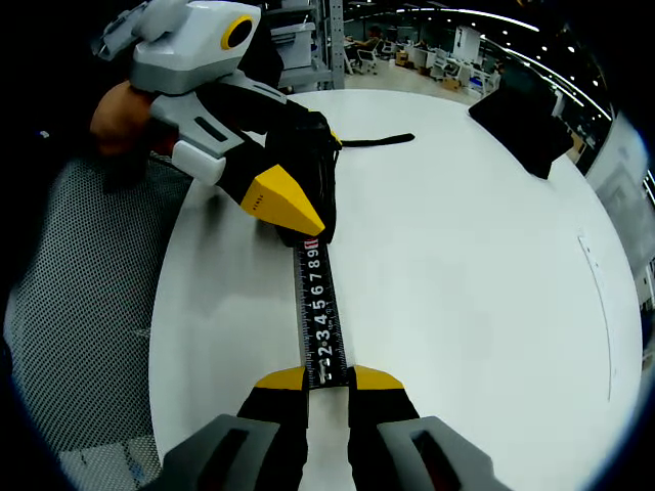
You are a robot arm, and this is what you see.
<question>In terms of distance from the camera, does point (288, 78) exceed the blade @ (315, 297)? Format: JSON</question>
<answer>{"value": true}</answer>
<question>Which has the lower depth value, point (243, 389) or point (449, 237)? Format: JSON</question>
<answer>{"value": "point (243, 389)"}</answer>
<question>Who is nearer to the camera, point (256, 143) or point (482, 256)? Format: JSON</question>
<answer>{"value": "point (256, 143)"}</answer>
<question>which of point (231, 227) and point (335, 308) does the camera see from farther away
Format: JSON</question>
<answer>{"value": "point (231, 227)"}</answer>
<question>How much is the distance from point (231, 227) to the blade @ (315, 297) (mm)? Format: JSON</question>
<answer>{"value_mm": 108}</answer>
